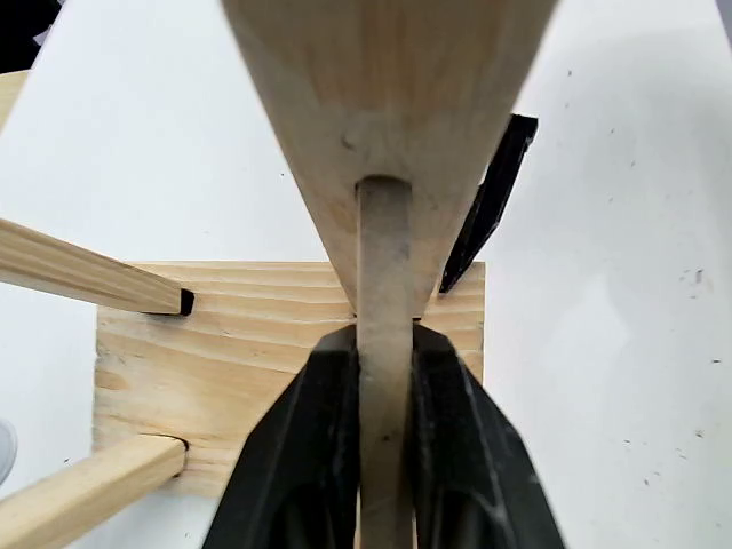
Please tell me the depth of the round crossbar at (386,456) as seen from the camera.
A. 128 millimeters B. 229 millimeters C. 72 millimeters
C. 72 millimeters
In terms of distance to the camera, which is greater: the point at (598,103) or the point at (563,420)?
A. the point at (598,103) B. the point at (563,420)
A. the point at (598,103)
Based on this photo, what's the distance between the point at (612,268) and the round crossbar at (386,456)?
A. 238 millimeters B. 447 millimeters C. 127 millimeters
A. 238 millimeters
